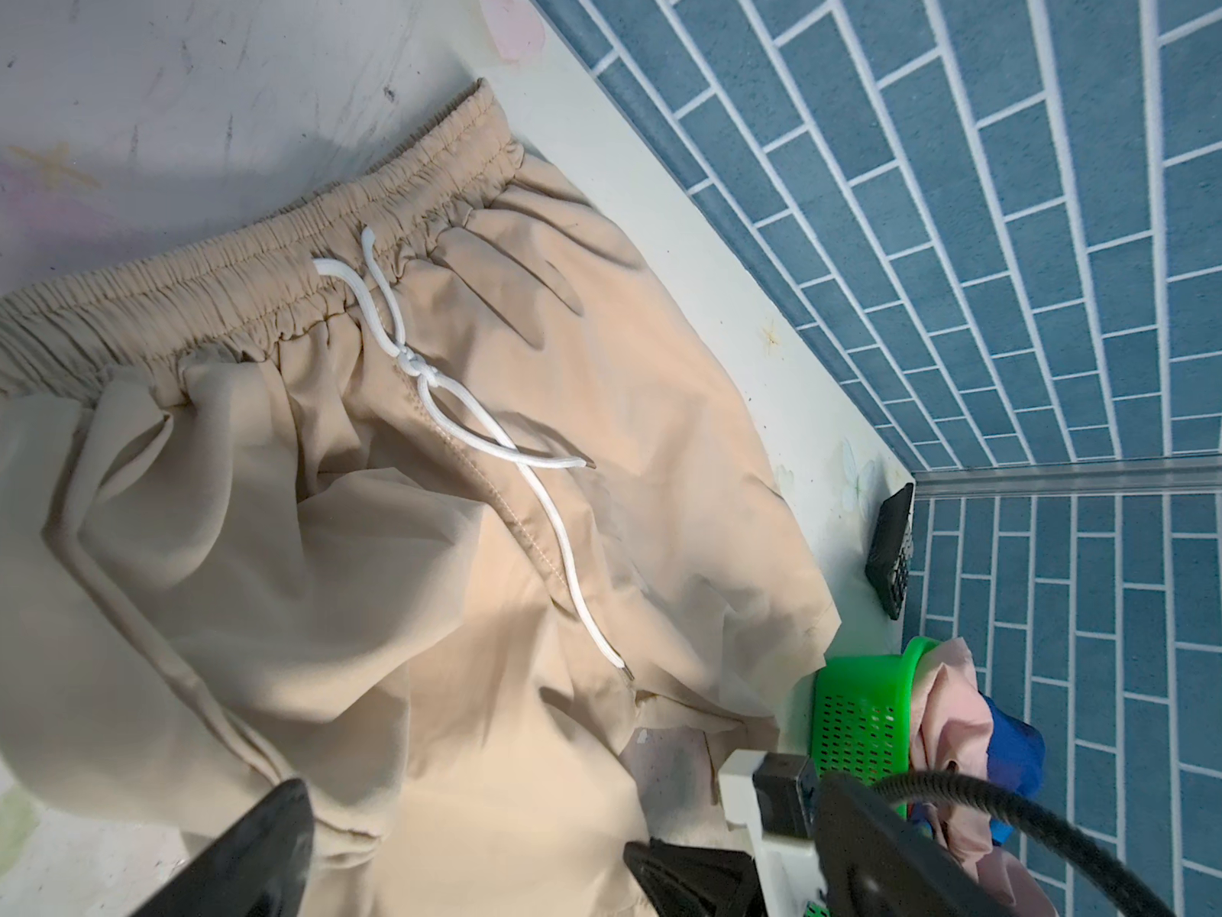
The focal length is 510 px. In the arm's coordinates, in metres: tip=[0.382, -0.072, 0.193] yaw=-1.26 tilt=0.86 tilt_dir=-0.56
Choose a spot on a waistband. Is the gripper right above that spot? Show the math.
Waistband: at (237, 294)
Where the gripper would land: (301, 645)
Gap right in the picture ≈ -0.024 m
Gap up in the picture ≈ 0.136 m
Picture right, in the arm's axes = (cos(yaw), sin(yaw)) = (cos(-1.26), sin(-1.26)) = (0.306, -0.952)
Picture up, in the arm's axes = (-sin(yaw), cos(yaw)) = (0.952, 0.306)
Move = gap right × picture right + gap up × picture up = -0.024 × (0.306, -0.952) + 0.136 × (0.952, 0.306) = (0.122, 0.064) m
New position = tip + move = (0.382, -0.072) + (0.122, 0.064) = (0.504, -0.008) m
Distance to move = √(0.122² + 0.064²) = 0.138 m
Lined up (within 0.02 m)? 0.138 ≥ 0.02, so no
